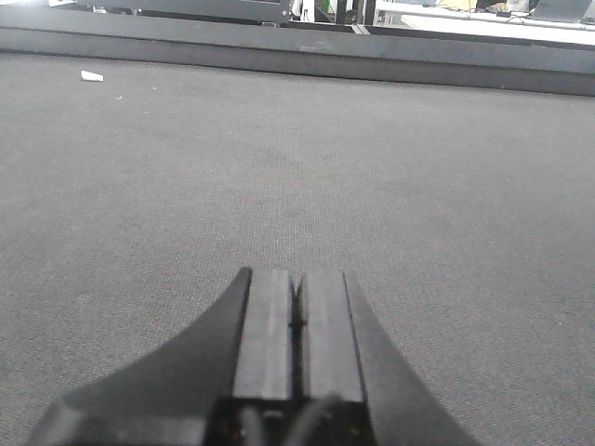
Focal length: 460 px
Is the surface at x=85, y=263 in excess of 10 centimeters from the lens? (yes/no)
Yes

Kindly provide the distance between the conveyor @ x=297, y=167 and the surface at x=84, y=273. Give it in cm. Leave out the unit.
25.4

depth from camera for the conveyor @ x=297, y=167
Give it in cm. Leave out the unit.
49.0

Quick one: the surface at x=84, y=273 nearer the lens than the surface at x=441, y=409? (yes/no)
No

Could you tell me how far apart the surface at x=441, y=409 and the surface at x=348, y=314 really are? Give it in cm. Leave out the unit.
2.9

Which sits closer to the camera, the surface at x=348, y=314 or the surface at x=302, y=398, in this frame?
surface at x=302, y=398

